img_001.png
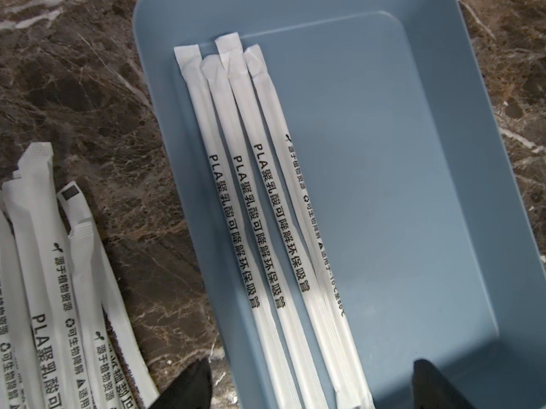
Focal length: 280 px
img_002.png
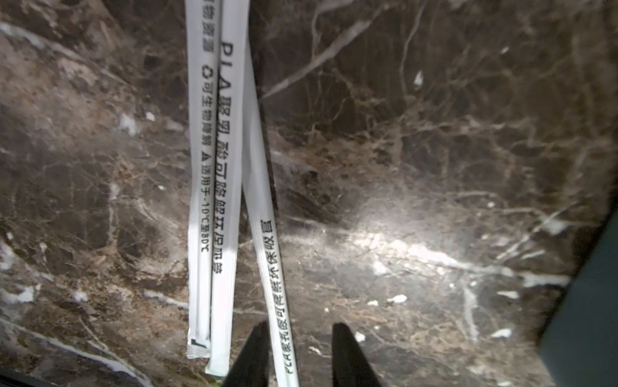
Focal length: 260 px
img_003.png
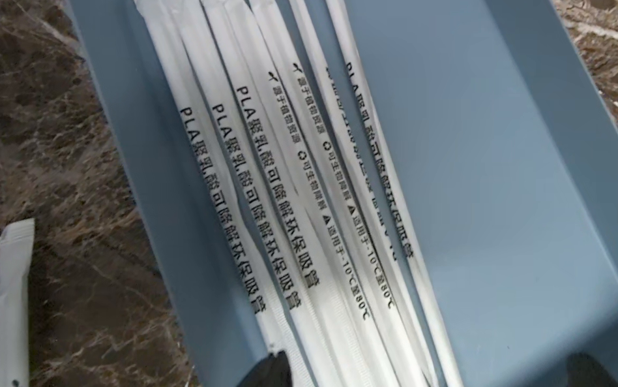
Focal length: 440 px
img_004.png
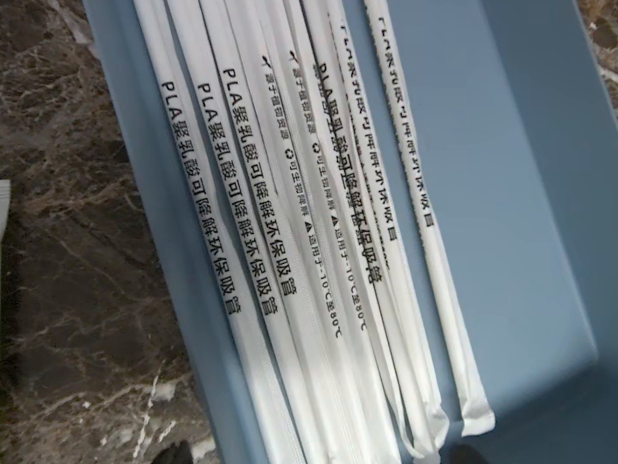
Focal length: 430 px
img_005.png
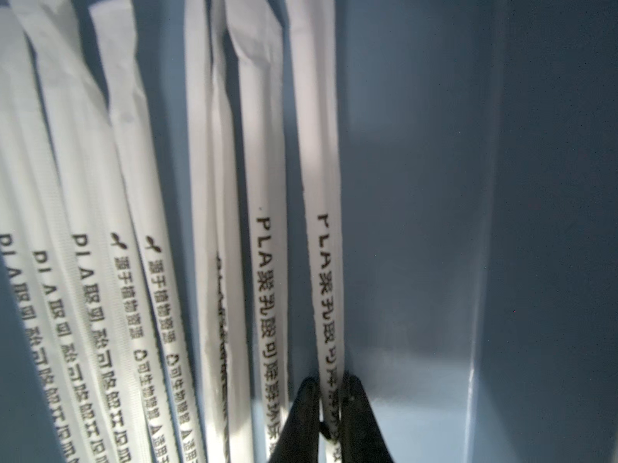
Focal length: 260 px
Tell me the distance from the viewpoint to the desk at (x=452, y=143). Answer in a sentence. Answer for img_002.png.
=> Its depth is about 4.0 in.
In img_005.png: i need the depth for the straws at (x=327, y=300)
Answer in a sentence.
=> The straws at (x=327, y=300) sit about 3.3 in away.
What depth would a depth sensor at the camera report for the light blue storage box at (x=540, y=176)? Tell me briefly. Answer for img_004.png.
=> Depth: 8.4 in.
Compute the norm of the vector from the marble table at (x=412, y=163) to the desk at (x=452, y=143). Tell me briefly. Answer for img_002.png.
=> About 0.6 in apart.
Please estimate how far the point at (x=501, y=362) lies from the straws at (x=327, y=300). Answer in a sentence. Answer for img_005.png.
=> It comes to 2.4 in.
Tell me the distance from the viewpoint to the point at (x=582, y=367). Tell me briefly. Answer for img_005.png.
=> Maybe 2.2 in.
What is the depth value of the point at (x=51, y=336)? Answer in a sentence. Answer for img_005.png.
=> It's roughly 3.8 in from the lens.
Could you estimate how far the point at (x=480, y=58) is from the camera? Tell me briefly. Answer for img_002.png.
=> 3.6 in or so.
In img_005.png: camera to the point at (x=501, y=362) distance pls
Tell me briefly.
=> Maybe 3.2 in.
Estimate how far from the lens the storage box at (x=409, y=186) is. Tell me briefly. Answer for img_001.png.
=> Estimated at 7.5 in.
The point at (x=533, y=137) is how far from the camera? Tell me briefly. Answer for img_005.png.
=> Roughly 2.6 in.
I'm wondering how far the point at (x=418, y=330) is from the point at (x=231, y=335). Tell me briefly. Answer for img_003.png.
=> Around 3.0 in.
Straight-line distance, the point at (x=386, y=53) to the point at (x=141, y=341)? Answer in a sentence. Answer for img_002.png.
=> I'd say 7.4 in.
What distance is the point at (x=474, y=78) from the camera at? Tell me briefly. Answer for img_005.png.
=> 3.0 in from the camera.
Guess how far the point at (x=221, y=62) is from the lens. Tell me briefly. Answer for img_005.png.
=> 3.0 in, roughly.
